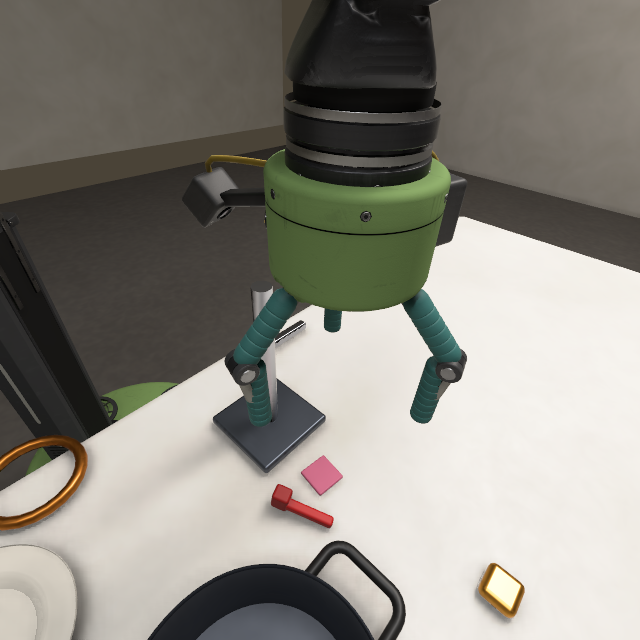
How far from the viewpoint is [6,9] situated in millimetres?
3021

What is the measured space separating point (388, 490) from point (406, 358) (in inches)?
8.37

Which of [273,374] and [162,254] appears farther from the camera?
[162,254]

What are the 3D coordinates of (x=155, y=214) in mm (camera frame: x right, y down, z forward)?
(-1249, -801, 2813)

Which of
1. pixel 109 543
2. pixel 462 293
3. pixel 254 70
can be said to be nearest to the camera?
pixel 109 543

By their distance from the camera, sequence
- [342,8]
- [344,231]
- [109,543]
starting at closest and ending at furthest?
[342,8] → [344,231] → [109,543]

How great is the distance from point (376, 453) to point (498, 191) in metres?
3.838

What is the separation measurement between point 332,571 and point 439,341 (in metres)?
0.266

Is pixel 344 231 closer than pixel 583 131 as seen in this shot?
Yes

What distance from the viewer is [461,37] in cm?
350.1

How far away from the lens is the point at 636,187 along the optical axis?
123.19 inches

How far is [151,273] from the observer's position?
215.9 cm

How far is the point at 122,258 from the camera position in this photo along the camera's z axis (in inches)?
89.72

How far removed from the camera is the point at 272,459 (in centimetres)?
40.7

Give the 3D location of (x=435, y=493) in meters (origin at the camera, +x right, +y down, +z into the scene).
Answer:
(0.124, 0.186, 0.397)

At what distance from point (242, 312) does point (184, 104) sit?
12.247ft

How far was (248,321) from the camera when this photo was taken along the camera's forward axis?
1.851m

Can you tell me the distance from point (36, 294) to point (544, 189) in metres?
4.134

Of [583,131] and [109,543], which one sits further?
[583,131]

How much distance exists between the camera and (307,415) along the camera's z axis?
45.5cm

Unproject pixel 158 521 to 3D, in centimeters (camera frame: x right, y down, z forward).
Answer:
(-15.8, 19.7, 36.3)

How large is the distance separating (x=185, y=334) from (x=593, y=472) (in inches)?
64.43

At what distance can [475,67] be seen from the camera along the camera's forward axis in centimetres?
353.1
